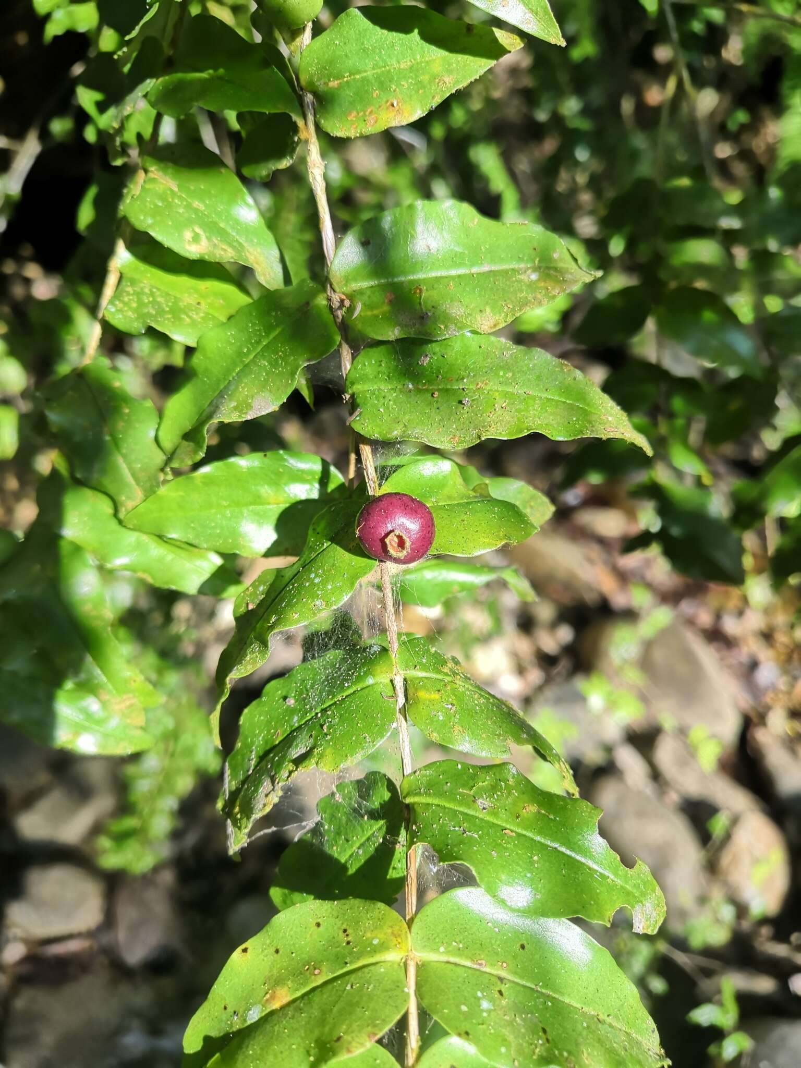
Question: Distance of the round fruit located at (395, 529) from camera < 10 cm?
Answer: No

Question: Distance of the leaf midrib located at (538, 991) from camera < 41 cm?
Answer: Yes

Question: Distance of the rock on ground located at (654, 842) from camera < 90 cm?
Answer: Yes

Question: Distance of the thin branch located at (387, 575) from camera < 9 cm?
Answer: No

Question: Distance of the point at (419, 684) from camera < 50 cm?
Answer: Yes

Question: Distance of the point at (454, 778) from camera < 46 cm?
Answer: Yes

